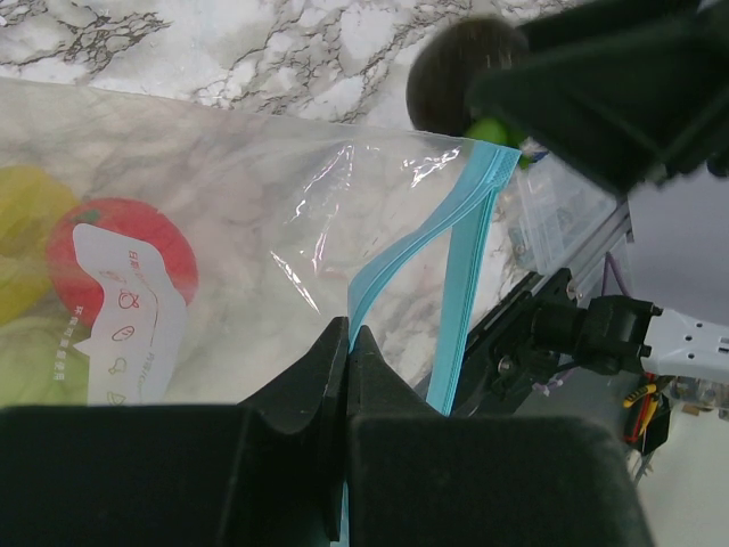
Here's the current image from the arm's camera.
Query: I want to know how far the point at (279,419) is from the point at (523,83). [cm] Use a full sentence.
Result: The Euclidean distance from the point at (279,419) to the point at (523,83) measures 17.0 cm.
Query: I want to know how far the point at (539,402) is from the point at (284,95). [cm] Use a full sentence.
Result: The Euclidean distance from the point at (539,402) to the point at (284,95) measures 52.5 cm.
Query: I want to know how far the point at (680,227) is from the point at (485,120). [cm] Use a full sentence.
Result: The Euclidean distance from the point at (680,227) to the point at (485,120) measures 67.9 cm.
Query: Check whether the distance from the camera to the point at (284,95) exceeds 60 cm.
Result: no
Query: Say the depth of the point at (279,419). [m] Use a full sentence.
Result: The camera sees the point at (279,419) at a depth of 0.068 m.
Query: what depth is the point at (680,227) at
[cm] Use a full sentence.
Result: The distance from the camera to the point at (680,227) is 70.5 cm.
